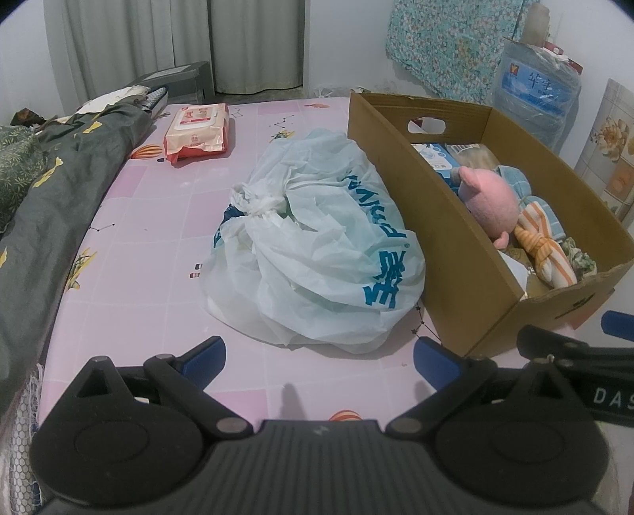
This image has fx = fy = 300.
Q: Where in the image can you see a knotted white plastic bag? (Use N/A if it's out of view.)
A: (317, 249)
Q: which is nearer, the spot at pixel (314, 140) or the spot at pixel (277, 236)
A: spot at pixel (277, 236)
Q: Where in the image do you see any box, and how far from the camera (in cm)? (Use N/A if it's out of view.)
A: (419, 214), 26.9 centimetres
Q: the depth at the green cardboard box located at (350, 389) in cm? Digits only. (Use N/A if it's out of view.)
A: N/A
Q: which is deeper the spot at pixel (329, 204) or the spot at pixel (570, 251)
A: spot at pixel (570, 251)
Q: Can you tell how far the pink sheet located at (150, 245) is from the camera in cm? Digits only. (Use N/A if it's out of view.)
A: 32.5
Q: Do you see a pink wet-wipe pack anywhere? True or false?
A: True.
